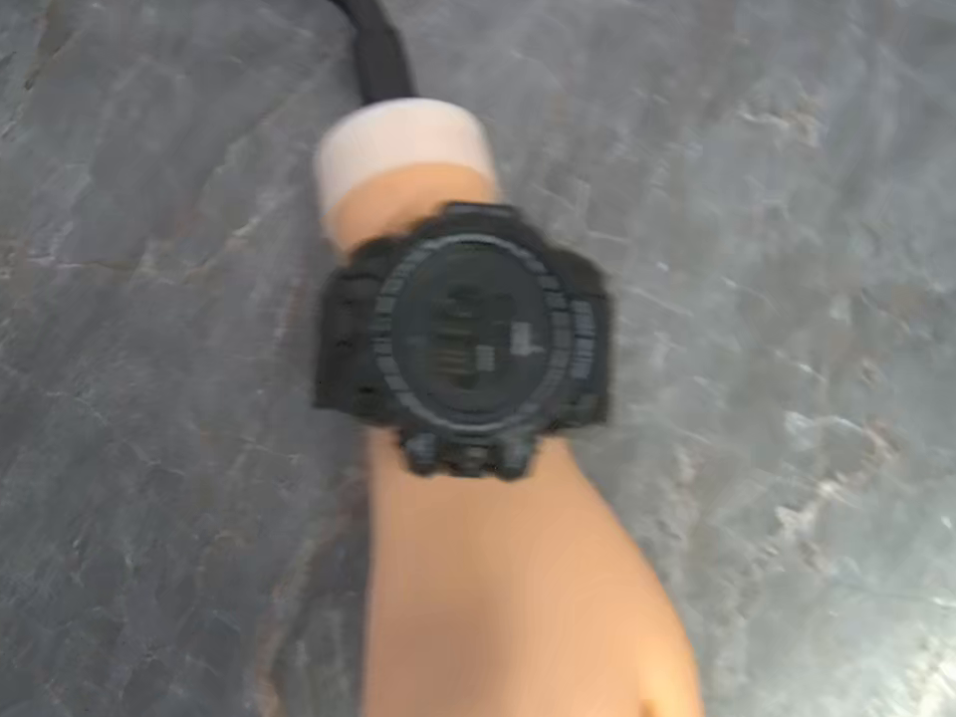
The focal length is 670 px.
- Verify: width of the small all-black wristwatch near (462, 314) > 3 cm?
A. Yes B. No
- A
- Along the viewing direction, how far away is the small all-black wristwatch near (462, 314)?
A. 8.1 cm B. 13.4 cm
- B
